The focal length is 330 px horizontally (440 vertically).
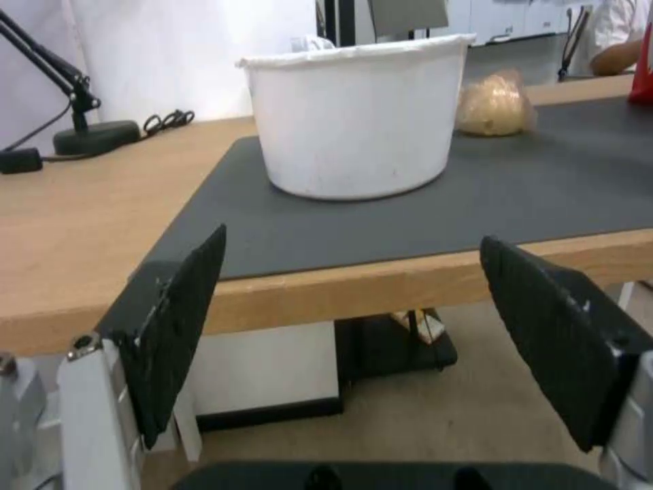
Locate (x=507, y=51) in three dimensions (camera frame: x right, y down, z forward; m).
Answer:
(1.556, -1.252, 2.809)

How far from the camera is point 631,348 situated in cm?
7.2

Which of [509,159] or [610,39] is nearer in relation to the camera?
[509,159]

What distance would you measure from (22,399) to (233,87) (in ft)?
2.573

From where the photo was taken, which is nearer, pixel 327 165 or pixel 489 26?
pixel 327 165

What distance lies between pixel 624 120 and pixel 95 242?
25.05 inches

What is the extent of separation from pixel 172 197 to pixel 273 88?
160mm

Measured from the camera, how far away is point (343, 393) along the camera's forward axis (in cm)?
119.0

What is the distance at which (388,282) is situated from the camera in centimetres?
21.2

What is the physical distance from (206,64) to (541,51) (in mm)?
3123

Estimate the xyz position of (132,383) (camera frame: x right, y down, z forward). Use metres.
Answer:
(-0.047, 0.025, 0.079)

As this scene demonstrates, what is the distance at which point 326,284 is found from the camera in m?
0.210

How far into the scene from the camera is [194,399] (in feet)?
3.537

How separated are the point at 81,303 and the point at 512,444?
114.3 centimetres

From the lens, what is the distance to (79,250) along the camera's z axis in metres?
0.269

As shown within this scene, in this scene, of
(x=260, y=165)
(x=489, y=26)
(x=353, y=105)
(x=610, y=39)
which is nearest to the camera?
(x=353, y=105)

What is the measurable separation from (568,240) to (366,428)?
970 millimetres

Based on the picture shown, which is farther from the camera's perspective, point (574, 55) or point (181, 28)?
point (574, 55)

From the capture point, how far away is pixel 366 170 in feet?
0.893

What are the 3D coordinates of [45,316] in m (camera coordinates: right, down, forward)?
(-0.177, 0.034, 0.206)

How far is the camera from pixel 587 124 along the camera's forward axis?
44.7 cm

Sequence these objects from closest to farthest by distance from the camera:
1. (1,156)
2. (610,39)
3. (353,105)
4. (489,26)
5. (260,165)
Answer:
(353,105), (260,165), (1,156), (610,39), (489,26)

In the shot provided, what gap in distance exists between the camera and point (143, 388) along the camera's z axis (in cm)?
8.0
